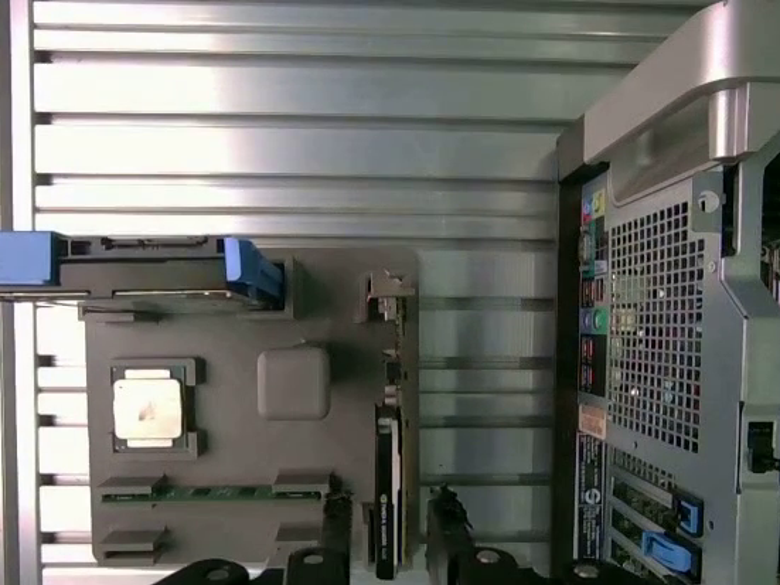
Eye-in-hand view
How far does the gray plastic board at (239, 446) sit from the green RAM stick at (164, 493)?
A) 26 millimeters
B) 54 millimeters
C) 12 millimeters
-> B
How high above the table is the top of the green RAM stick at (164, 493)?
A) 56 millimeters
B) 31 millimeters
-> B
